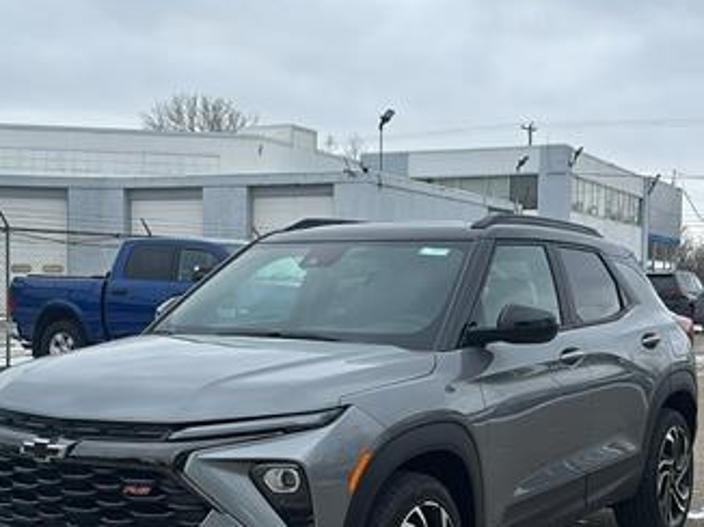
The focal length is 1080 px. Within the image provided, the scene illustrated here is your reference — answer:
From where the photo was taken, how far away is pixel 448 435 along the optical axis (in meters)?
4.12

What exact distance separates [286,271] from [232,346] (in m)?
0.86

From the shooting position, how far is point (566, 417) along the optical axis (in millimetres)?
5053

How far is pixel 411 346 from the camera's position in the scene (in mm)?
4376

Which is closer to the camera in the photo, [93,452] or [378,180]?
[93,452]

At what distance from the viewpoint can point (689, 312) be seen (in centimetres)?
2547

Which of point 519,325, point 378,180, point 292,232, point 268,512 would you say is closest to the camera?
point 268,512

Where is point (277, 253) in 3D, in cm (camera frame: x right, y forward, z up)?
(-37, 543, 5)

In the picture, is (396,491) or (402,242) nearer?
(396,491)

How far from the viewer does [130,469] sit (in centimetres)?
356

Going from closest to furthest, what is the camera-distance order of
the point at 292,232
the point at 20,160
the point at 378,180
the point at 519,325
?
the point at 519,325 → the point at 292,232 → the point at 378,180 → the point at 20,160

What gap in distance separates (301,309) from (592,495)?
5.85 ft

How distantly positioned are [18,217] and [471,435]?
36658mm

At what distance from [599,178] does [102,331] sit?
58.0m

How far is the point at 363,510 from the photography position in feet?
12.1

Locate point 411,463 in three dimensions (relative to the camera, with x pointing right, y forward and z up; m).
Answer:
(0.23, 4.07, -0.76)

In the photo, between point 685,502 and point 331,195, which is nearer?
point 685,502

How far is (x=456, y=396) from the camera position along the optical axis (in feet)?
13.9

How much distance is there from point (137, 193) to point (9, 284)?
22843mm

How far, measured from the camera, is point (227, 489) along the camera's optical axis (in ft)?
11.5

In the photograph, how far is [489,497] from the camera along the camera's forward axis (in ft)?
14.5

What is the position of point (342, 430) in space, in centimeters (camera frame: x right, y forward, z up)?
(-3, 368, -58)

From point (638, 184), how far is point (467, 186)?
19.7m
